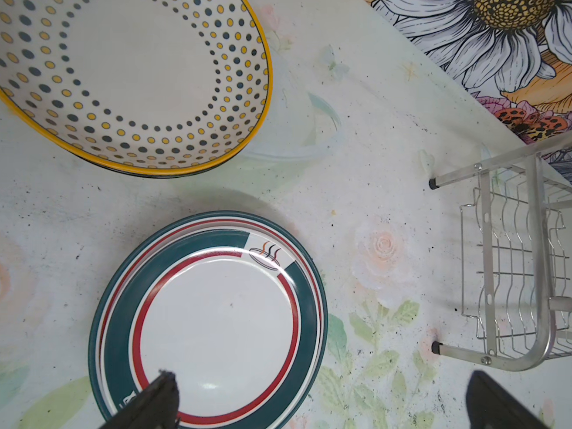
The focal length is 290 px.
Question: Camera distance of the dotted plate located at (120, 62) (cm)?
Answer: 27.1 centimeters.

Question: farther from camera: the spot at (159, 21) than the spot at (16, 387)?
Answer: Yes.

Question: Checking: how far is the dotted plate located at (120, 62) from the spot at (74, 238) (cm)?
Answer: 14.2 centimeters.

Question: Give me the range from the camera to the teal-ringed plate located at (220, 333). Measure in cm.
Answer: 28.1 centimeters.

Question: Camera distance of the spot at (159, 10) (cm)?
Answer: 29.0 centimeters.

